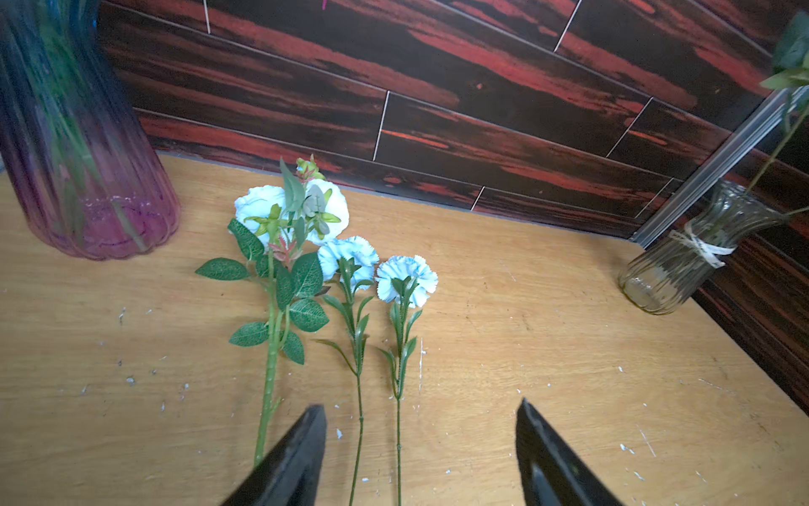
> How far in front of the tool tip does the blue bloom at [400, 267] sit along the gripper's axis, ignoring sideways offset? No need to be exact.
about 22 cm
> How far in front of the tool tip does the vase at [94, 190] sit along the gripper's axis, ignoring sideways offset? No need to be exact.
about 18 cm
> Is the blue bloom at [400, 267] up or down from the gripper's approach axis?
down
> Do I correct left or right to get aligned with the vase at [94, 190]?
left
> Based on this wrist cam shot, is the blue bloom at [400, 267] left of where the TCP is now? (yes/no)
yes
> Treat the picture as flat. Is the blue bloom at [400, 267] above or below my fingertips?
above
